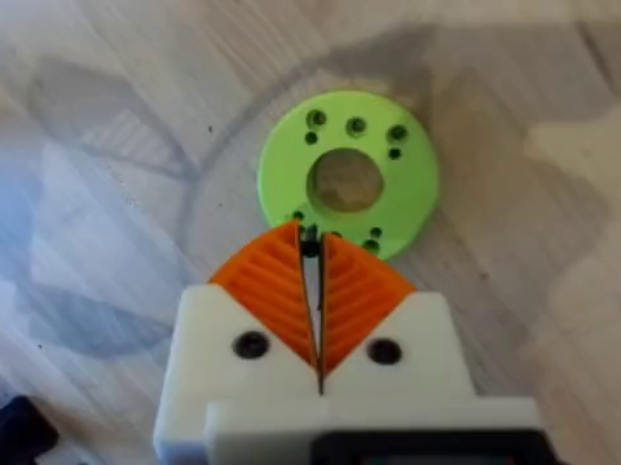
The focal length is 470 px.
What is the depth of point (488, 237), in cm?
24.4
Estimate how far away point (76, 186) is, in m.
0.28
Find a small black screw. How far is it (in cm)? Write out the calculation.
Pixel: (251, 344)
Edge pixels: (233, 344), (269, 344)
Size in the image = 269 − 233 = 36 px
Actual size ≈ 1.1 cm
Depth = focal length × actual size ÷ size in the image = 470 × 1.1 ÷ 36 = 14.4 cm
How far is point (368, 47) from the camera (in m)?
0.22
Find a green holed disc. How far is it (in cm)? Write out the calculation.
Pixel: (352, 120)
Edge pixels: (266, 142), (436, 194)
Size in the image = √((436 − 266)² + (194 − 142)²) = 178 px
Actual size ≈ 8.5 cm
Depth = focal length × actual size ÷ size in the image = 470 × 8.5 ÷ 178 = 22.4 cm
